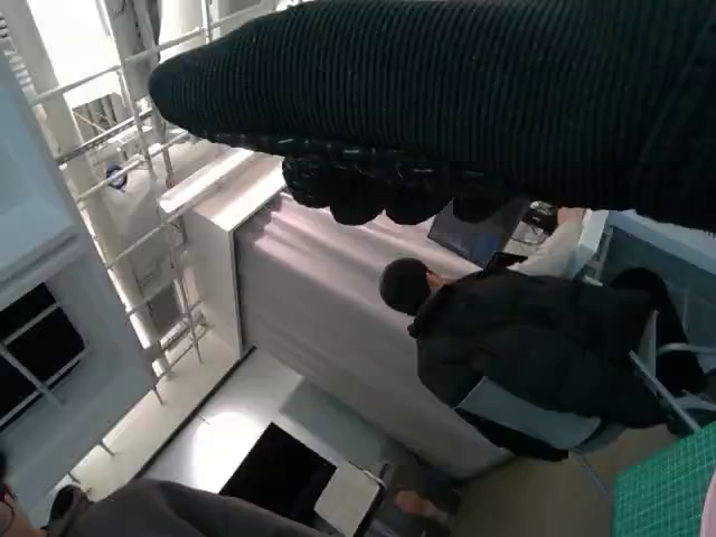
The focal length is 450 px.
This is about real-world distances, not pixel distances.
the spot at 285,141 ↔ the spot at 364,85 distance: 1.8 cm
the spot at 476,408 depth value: 109.0 cm
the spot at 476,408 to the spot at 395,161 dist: 111.9 cm
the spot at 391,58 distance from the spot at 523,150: 2.2 cm
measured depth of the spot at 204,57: 7.7 cm
